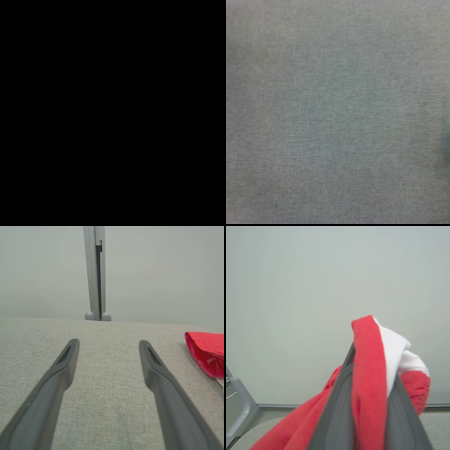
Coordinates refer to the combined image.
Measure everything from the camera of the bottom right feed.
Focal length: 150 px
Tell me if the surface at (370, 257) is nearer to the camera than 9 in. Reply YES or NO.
NO
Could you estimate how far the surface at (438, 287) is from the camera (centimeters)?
The surface at (438, 287) appears at a camera distance of 34.5 cm.
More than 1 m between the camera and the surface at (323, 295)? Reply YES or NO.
NO
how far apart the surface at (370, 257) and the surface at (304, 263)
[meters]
The estimated distance from the surface at (304, 263) to the surface at (370, 257) is 0.175 m.
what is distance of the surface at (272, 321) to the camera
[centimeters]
Relative to the camera, the surface at (272, 321) sits at a depth of 54.1 cm.
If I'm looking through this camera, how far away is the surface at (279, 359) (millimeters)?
The camera sees the surface at (279, 359) at a depth of 621 mm.
